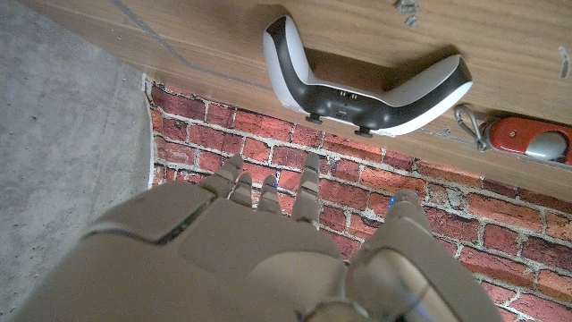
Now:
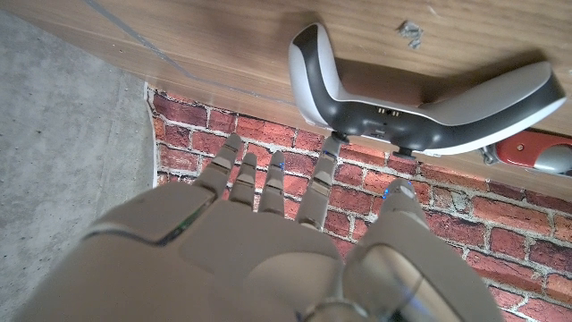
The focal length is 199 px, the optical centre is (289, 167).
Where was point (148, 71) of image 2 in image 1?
[147, 60]
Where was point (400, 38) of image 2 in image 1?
[397, 14]
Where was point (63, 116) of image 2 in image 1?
[59, 103]
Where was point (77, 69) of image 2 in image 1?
[74, 56]
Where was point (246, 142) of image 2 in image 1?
[244, 137]
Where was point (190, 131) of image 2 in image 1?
[188, 124]
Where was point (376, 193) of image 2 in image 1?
[373, 189]
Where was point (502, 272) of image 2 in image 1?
[495, 268]
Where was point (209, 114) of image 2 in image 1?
[207, 108]
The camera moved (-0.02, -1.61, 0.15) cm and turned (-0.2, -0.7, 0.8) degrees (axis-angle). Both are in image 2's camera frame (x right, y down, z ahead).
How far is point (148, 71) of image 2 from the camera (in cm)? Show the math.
In image 1: (147, 60)
Lens distortion: small, but non-square pixels can throw off triangulation
Estimated depth ~ 39.3 cm
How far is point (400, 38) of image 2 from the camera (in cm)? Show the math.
In image 1: (397, 14)
Lens distortion: small, but non-square pixels can throw off triangulation
Estimated depth ~ 11.9 cm
